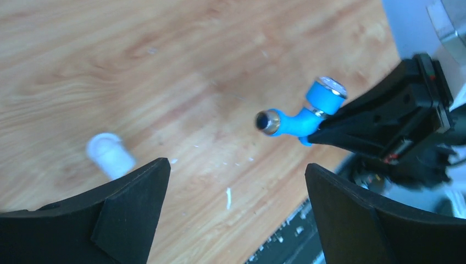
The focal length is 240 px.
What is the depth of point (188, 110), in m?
0.340
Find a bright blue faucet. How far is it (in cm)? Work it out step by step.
Position in the image: (326, 95)
Edges: (272, 136), (346, 92)
Apparent span = √((346 − 272)² + (136 − 92)²) = 86 px
Real span ≈ 8.7 cm
Depth = focal length × real span / apparent span = 240 × 8.7 / 86 = 24.3 cm
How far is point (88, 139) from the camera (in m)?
0.284
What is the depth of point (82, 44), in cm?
27.8
